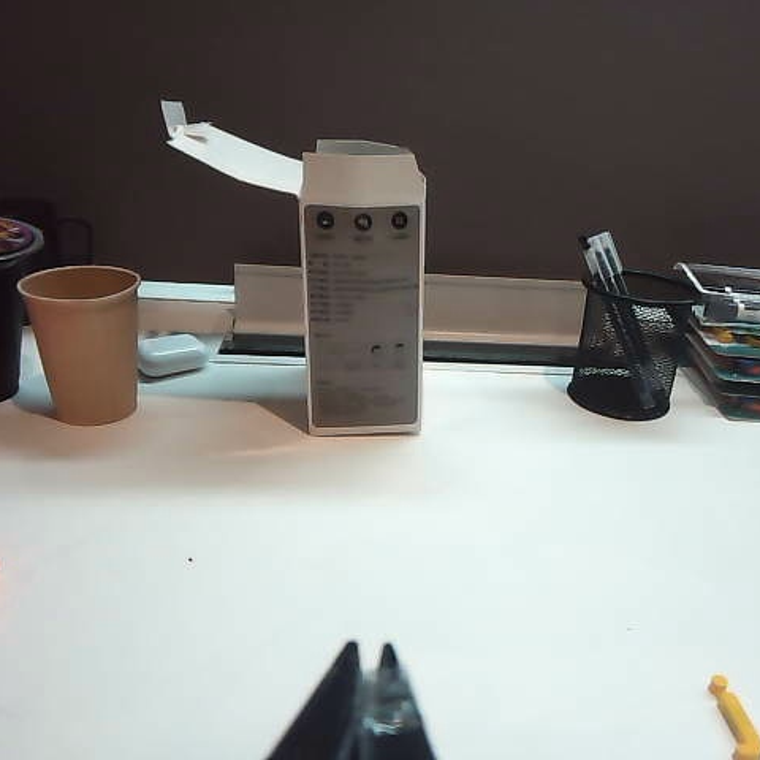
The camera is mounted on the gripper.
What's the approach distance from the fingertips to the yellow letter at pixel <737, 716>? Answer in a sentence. The forward offset of the yellow letter at pixel <737, 716> from the gripper's fingertips along the gripper's pointing direction is 13.4 centimetres.
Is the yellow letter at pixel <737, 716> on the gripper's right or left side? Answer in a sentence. Relative to the end effector, the yellow letter at pixel <737, 716> falls on the right.
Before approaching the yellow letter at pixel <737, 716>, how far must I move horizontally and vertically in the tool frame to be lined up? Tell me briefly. You'd move 13.4 centimetres right and 19.1 centimetres down.
